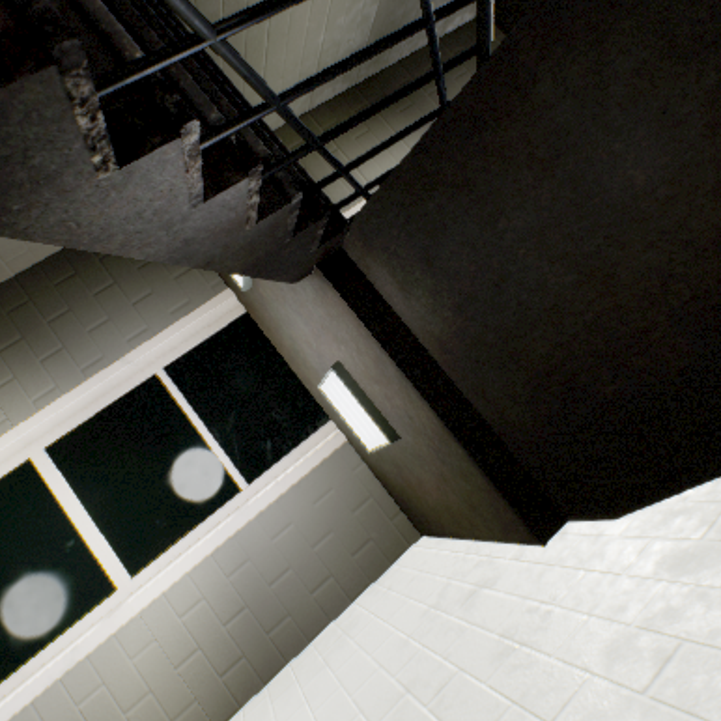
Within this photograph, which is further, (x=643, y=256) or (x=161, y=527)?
(x=161, y=527)

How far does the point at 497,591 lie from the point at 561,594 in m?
0.42

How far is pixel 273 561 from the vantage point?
3.80 metres

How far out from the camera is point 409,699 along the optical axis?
2222mm

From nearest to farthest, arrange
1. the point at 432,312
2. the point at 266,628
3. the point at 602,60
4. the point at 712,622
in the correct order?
the point at 712,622, the point at 602,60, the point at 432,312, the point at 266,628

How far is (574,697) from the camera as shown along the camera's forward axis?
1.61m

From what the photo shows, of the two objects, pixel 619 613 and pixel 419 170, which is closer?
pixel 619 613

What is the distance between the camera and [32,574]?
3.66 m

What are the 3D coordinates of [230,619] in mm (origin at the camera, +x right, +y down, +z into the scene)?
(-777, 1507, 3676)

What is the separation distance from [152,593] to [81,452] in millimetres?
1000

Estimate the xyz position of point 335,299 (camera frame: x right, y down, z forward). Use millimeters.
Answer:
(-118, -286, 2678)

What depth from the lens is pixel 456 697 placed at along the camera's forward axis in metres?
2.01

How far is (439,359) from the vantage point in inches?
102

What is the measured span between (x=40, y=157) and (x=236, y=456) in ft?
11.0

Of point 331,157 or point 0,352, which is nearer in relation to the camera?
point 331,157

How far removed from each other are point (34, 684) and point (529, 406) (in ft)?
10.1

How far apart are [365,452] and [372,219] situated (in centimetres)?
194

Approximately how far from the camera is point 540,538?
253 cm

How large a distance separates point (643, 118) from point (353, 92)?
11.7ft

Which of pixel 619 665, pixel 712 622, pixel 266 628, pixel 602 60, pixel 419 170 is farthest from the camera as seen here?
pixel 266 628

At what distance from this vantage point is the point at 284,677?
11.5 ft

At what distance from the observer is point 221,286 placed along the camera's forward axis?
13.6 ft

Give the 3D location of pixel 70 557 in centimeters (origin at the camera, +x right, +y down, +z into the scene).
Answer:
(-179, 119, 373)
